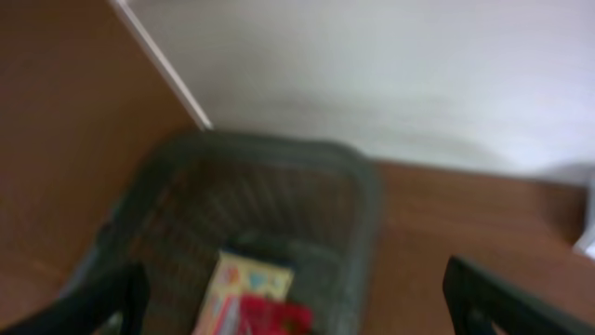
Operator: Depth to point (313, 46), please. Reply in plain English.
Robot: Approximately 43.6 centimeters.
Operator: Depth to point (414, 167), please. Reply in plain English.
Robot: Approximately 65.0 centimeters.
Operator: Depth to point (377, 107), please. Reply in plain English.
Robot: Approximately 50.4 centimeters.
Operator: Depth to point (488, 141), please. Reply in plain English.
Robot: Approximately 50.7 centimeters.
Operator: Depth to point (436, 121), please. Reply in plain English.
Robot: Approximately 49.8 centimeters.
Operator: Depth to point (451, 28), please. Reply in plain English.
Robot: Approximately 36.3 centimeters.
